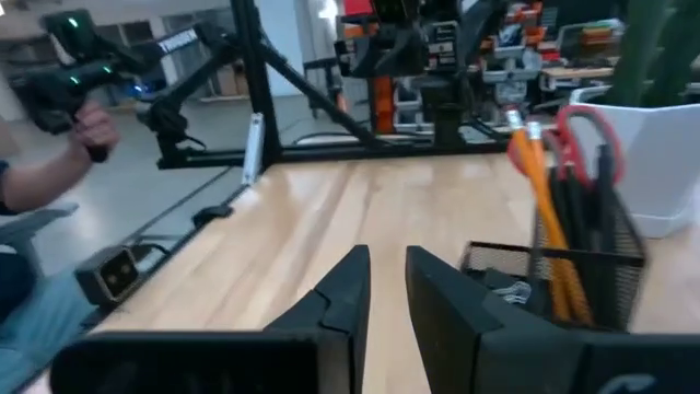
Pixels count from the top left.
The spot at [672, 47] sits 0.317 metres from the camera.
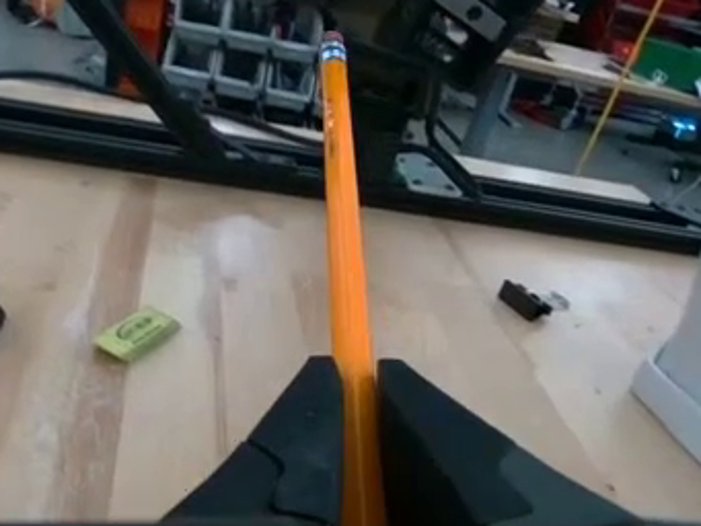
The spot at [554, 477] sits 0.068 metres from the camera.
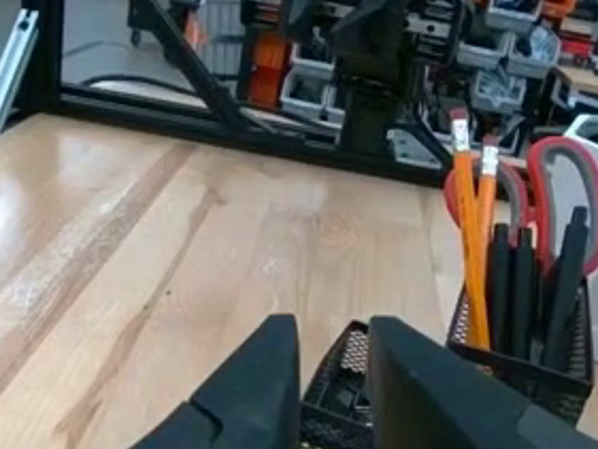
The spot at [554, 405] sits 0.254 metres from the camera.
